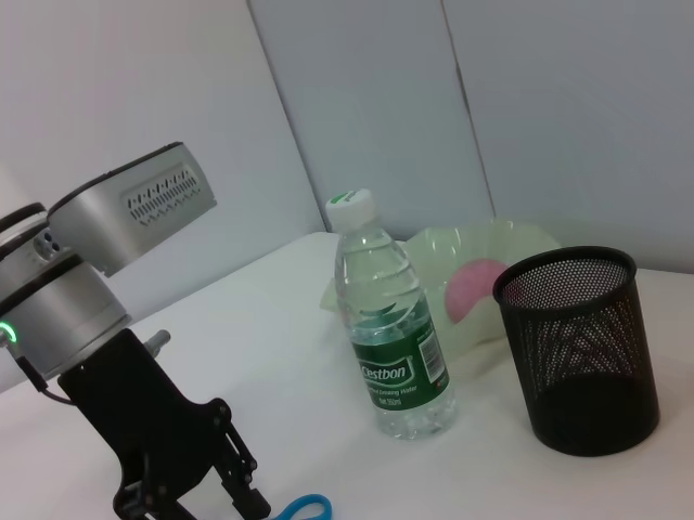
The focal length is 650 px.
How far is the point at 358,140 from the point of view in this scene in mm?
873

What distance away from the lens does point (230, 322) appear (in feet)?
2.60

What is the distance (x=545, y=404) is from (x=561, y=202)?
29.5 cm

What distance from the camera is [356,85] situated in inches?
32.37

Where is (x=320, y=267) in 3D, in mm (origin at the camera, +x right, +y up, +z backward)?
(-45, -8, -877)

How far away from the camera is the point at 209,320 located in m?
0.82

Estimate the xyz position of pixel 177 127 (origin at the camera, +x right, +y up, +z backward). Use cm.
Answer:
(-24.3, 18.4, -90.6)

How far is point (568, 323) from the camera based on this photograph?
364mm

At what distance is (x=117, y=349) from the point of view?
0.34 m

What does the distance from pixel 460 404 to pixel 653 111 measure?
0.28 metres

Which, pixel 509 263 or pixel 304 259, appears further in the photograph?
pixel 304 259

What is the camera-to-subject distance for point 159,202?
33.5cm

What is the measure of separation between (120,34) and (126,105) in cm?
8.9

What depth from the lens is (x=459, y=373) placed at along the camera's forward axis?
52.8cm

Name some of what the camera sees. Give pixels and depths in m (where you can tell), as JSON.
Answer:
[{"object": "bottle", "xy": [393, 336], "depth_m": 0.436}, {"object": "black mesh pen holder", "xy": [579, 347]}]

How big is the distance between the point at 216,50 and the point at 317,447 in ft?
2.07

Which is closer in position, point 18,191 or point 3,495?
point 3,495

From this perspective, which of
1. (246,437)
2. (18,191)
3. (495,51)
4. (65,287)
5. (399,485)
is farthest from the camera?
(18,191)
